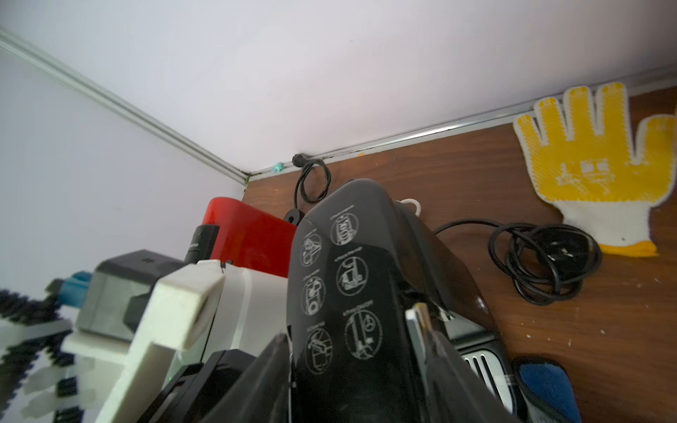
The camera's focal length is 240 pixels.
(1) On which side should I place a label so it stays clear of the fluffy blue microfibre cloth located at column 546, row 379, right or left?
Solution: left
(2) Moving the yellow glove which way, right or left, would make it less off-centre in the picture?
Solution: left
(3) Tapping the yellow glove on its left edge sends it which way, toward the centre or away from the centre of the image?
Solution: away from the centre
